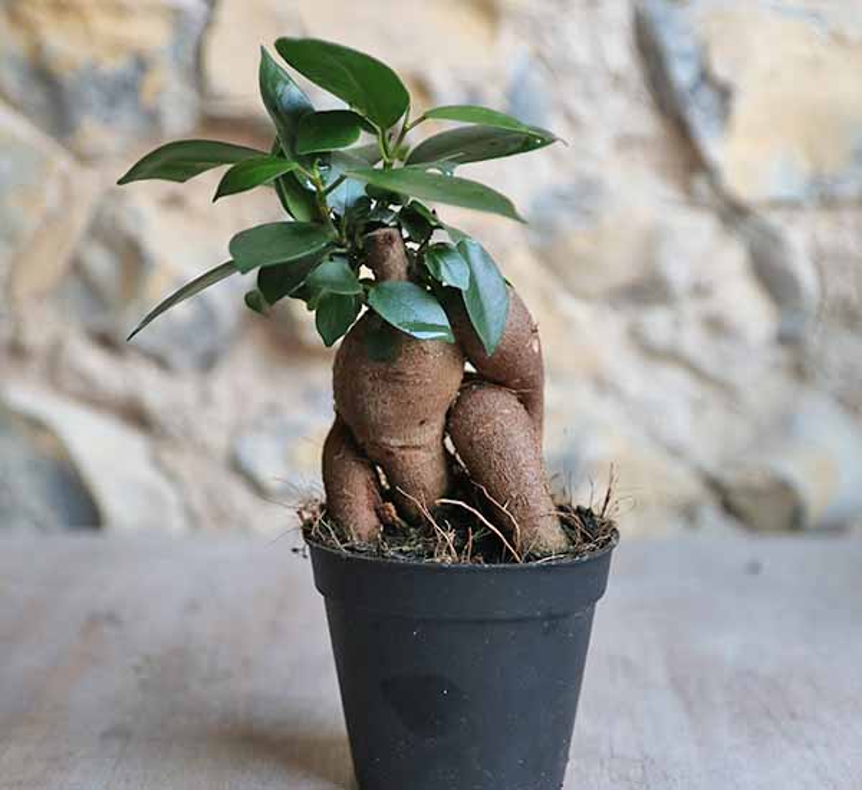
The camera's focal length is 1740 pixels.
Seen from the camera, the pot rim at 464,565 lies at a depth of 0.677 m.
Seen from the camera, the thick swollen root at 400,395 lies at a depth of 0.705 m.
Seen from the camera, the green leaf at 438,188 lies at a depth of 0.648 m.
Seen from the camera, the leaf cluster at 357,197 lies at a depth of 0.714 m.
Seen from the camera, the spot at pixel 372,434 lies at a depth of 0.715 m.
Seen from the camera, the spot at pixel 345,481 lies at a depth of 0.722 m.
